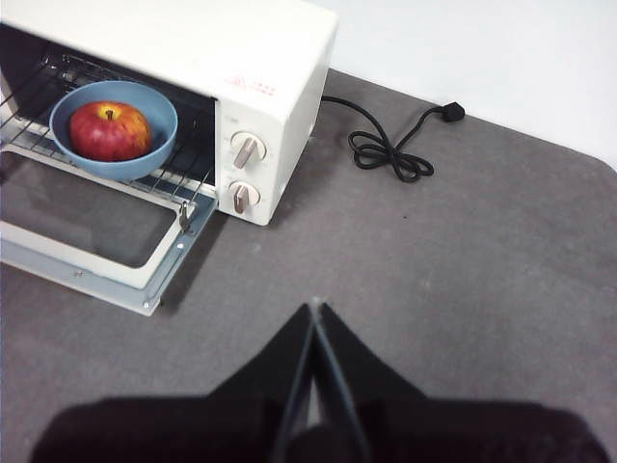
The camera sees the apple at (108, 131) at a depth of 16.4 inches.
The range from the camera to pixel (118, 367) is 17.2 inches.
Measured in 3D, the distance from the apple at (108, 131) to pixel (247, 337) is 10.0 inches.
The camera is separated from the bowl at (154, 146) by 18.8 inches.
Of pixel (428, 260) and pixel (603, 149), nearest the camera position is pixel (428, 260).
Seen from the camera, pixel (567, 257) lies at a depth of 25.3 inches.
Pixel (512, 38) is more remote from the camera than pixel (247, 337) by 7.5 inches.
